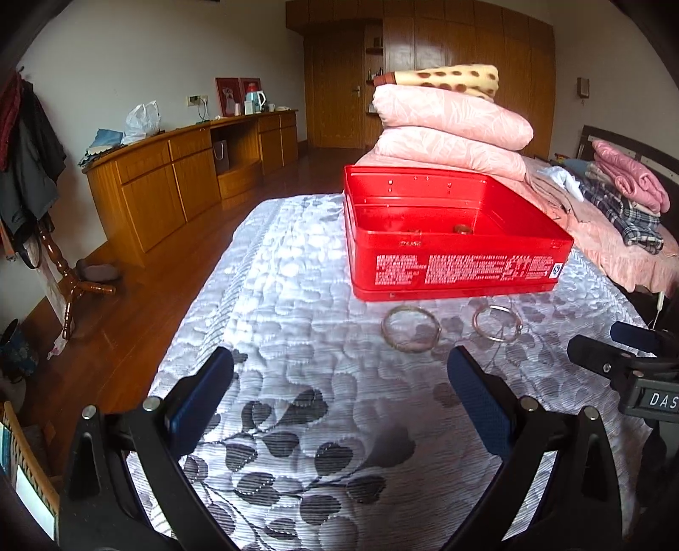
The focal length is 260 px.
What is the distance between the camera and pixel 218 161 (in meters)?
1.649

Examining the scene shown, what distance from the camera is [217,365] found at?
8.9cm

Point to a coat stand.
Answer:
(64, 271)

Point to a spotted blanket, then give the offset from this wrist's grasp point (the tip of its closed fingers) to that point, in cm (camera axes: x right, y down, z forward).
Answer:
(453, 78), offset (44.1, -82.3, 60.1)

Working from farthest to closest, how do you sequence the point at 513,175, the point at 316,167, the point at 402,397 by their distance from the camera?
the point at 316,167 → the point at 513,175 → the point at 402,397

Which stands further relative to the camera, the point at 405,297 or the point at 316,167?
the point at 316,167

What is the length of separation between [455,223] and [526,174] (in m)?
0.810

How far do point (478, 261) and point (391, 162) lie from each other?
796 millimetres

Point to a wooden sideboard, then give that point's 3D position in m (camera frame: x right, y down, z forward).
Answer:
[183, 170], at (-0.982, -0.673, 1.304)

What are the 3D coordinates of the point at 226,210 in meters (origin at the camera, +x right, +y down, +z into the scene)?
(-0.841, -0.497, 1.747)

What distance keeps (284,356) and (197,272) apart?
3.946ft

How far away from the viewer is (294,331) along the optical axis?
0.204m

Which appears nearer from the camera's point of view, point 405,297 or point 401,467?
point 401,467

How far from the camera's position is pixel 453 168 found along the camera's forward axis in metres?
0.892

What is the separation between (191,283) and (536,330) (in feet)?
4.181

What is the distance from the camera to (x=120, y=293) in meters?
1.018

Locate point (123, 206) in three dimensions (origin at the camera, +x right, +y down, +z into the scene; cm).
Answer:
(-114.9, -38.1, 97.7)

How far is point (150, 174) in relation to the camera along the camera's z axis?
1.075 metres

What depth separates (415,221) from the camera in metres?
0.372

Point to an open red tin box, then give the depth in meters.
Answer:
(458,271), 0.213 meters

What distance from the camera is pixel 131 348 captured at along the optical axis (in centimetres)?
76.5
